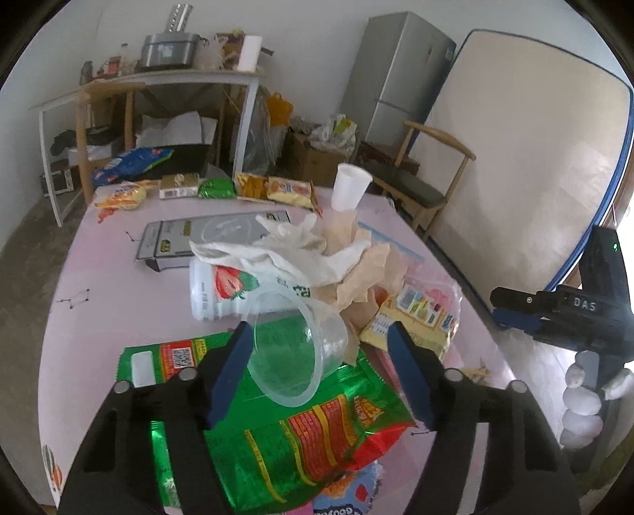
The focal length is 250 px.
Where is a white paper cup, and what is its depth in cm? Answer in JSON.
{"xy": [353, 179], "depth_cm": 42.6}
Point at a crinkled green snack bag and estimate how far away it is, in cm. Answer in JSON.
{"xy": [274, 454], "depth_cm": 12.5}
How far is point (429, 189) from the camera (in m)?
1.092
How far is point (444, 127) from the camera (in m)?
1.352
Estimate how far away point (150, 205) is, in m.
0.341
